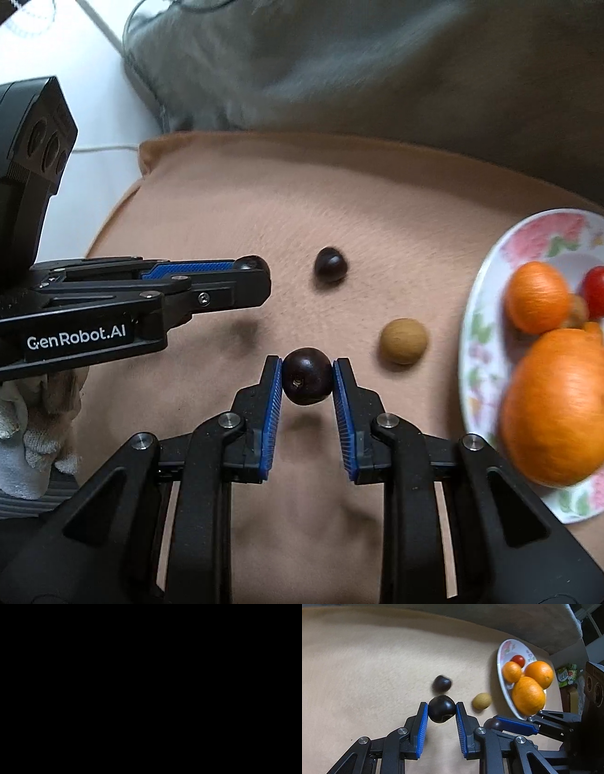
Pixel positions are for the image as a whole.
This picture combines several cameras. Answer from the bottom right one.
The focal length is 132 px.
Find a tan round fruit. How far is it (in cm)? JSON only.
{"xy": [482, 701], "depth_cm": 18.1}
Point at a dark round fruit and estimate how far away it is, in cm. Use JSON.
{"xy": [442, 712], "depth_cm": 11.3}
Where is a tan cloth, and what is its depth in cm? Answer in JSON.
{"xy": [348, 669], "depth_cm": 14.0}
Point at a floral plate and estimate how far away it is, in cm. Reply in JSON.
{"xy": [510, 646], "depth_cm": 24.8}
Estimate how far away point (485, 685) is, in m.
0.214
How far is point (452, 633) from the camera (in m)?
0.222
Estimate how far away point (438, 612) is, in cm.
19.2
